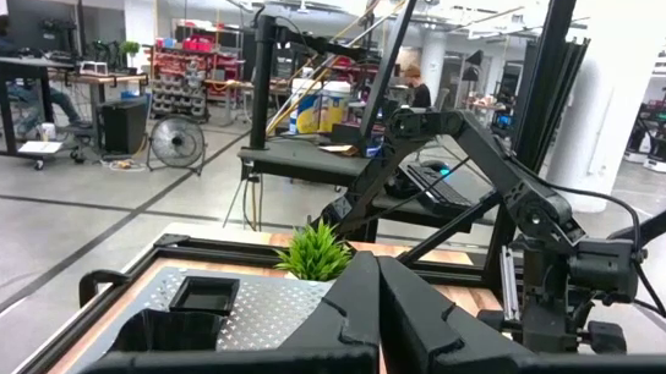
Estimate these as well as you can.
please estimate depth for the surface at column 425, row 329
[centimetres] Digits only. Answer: 6.6
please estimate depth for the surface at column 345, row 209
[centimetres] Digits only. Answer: 74.8
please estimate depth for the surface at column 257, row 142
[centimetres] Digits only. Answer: 110.7
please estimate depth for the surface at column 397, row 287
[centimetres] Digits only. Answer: 8.3
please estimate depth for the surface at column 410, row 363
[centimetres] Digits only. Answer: 7.0
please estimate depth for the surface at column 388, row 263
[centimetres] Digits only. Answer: 9.7
